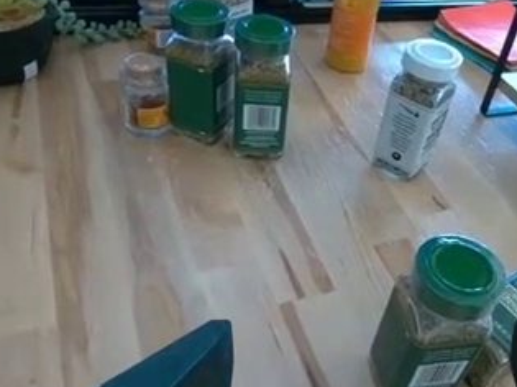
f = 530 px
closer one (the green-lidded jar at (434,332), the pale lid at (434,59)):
the green-lidded jar
